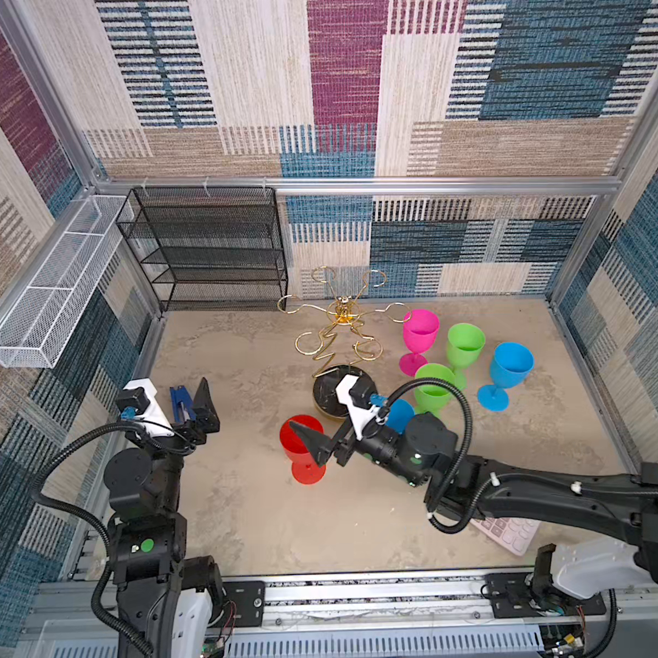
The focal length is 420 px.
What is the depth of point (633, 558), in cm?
49.6
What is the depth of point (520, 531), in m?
0.811
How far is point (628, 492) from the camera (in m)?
0.451
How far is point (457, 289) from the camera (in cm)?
124.8
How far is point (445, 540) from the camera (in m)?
0.817
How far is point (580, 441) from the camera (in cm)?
94.4
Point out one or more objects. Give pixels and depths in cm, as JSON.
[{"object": "magenta plastic wine glass", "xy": [420, 332], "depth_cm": 94.9}]
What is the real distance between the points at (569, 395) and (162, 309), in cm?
114.2
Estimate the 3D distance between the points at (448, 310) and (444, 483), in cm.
74.6
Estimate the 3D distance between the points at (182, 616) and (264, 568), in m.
0.209
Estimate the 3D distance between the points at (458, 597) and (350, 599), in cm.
19.9
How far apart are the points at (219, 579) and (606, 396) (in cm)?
97.6
